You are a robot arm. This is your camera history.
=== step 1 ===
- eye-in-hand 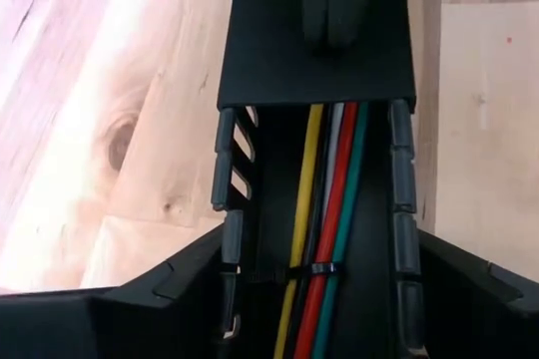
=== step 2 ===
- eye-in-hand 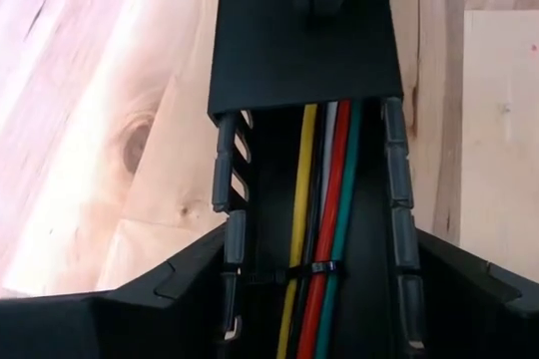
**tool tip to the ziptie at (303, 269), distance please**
about 13 millimetres

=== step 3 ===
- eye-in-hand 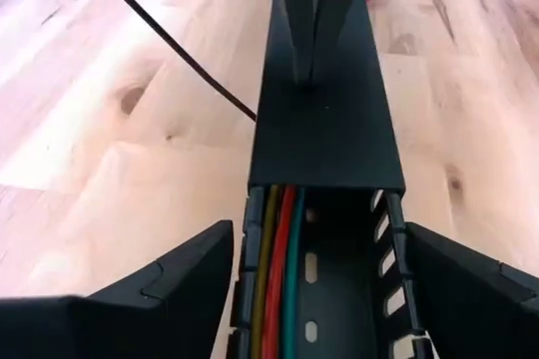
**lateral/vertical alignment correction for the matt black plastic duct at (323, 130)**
right 2 millimetres, up 32 millimetres

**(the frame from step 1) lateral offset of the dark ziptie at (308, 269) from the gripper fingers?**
left 4 millimetres

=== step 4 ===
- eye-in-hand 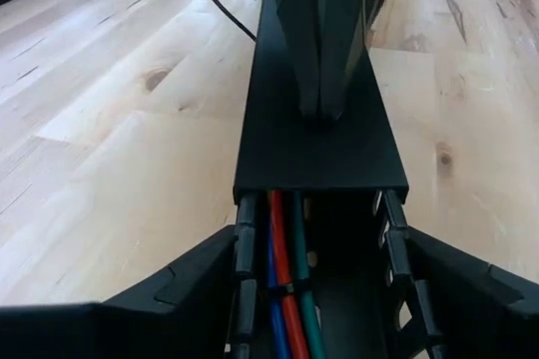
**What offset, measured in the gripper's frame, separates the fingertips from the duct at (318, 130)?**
left 0 millimetres, up 33 millimetres, forward 20 millimetres

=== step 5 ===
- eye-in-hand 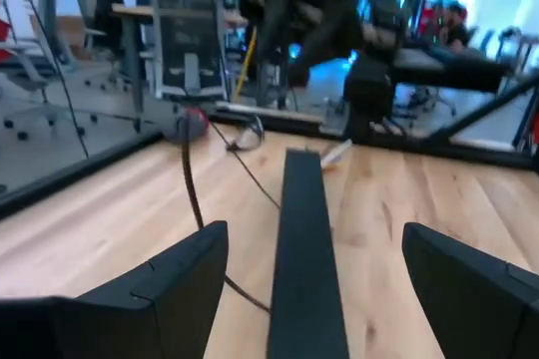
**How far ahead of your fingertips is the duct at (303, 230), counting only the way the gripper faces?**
about 151 millimetres

